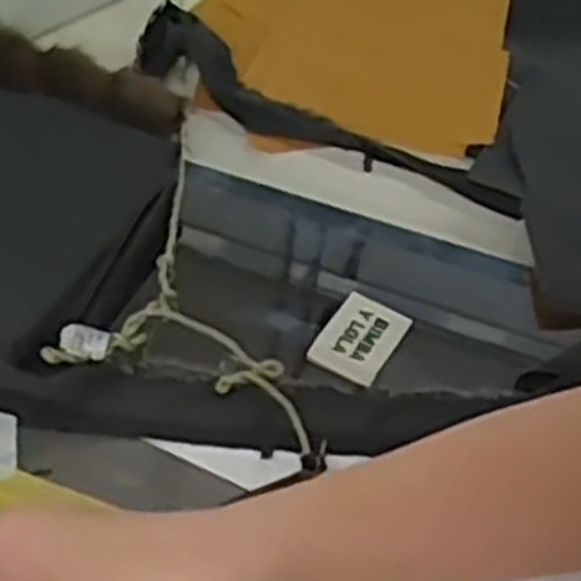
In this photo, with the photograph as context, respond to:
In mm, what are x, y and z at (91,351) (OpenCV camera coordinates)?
(-91, 28, 480)

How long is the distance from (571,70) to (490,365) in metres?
0.277

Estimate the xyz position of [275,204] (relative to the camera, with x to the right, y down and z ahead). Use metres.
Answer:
(-0.008, -0.048, 0.571)

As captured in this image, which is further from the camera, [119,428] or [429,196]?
[429,196]

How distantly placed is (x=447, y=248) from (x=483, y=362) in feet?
0.256

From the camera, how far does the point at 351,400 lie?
496 mm

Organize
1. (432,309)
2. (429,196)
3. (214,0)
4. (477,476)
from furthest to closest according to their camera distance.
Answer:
(214,0) → (429,196) → (432,309) → (477,476)

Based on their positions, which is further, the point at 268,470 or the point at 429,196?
the point at 429,196

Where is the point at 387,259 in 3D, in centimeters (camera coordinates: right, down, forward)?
(5.1, -1.6, 54.5)

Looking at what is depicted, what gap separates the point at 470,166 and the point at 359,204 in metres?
0.083

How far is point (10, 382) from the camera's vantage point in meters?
0.472

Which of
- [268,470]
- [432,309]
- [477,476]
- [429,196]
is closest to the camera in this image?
[477,476]

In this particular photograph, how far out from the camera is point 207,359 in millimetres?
501

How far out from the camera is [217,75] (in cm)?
64.3

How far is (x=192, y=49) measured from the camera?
2.142 feet

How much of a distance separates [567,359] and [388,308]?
0.306ft

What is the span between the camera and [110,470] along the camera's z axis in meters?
0.457

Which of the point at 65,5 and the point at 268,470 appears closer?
the point at 268,470

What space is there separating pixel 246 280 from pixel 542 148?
24.7cm

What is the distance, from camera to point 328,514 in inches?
15.08

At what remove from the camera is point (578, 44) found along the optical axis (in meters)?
0.700

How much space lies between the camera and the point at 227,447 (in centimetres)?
47.3

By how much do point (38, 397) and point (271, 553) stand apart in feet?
0.487
